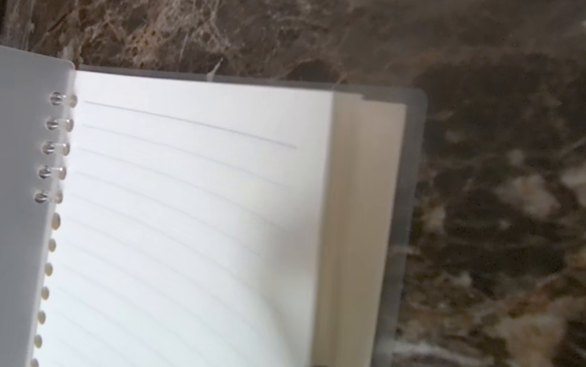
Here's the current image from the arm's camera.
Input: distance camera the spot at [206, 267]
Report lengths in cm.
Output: ~14.5 centimeters
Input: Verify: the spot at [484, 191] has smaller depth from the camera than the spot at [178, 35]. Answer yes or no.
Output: yes
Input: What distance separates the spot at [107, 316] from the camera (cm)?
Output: ~16.9 centimeters
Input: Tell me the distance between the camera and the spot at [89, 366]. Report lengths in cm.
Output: ~17.4 centimeters
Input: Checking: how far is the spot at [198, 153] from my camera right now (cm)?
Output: ~14.9 centimeters
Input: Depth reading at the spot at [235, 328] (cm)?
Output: ~13.8 centimeters
